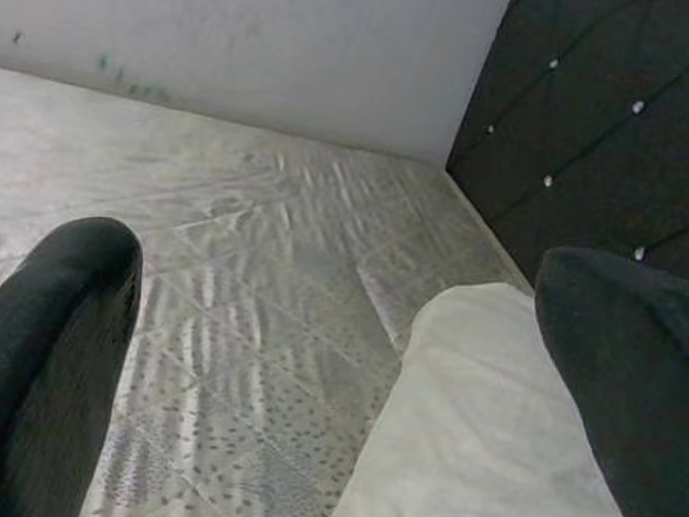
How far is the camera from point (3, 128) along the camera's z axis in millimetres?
1000

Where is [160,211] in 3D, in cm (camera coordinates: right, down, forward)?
(-27.6, -7.1, 93.0)

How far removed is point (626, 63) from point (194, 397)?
0.78 m

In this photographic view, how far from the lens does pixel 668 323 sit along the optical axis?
74 mm

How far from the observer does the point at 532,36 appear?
1195mm

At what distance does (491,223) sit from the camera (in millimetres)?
1227

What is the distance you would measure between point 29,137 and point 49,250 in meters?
1.06

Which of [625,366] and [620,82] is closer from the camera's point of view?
[625,366]

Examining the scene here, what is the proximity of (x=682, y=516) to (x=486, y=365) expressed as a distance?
21.12 inches

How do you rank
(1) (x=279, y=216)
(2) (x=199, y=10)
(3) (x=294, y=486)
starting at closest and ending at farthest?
(3) (x=294, y=486) < (1) (x=279, y=216) < (2) (x=199, y=10)

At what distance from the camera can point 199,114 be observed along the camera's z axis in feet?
4.40

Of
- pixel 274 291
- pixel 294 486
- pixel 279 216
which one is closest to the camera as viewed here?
pixel 294 486

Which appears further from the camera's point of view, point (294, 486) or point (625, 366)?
point (294, 486)

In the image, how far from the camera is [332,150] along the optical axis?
1.36 metres

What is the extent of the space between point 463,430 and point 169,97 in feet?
3.46

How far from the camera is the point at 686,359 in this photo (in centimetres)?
7.0

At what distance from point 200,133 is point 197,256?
1.508ft

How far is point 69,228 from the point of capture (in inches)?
3.59

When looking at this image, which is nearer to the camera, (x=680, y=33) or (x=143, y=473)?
(x=143, y=473)

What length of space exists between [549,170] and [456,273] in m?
0.24

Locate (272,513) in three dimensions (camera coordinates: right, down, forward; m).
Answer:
(-0.062, 0.219, 0.554)

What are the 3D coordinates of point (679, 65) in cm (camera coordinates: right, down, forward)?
(44.6, -25.9, 85.6)

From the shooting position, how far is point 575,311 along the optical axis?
0.304 feet
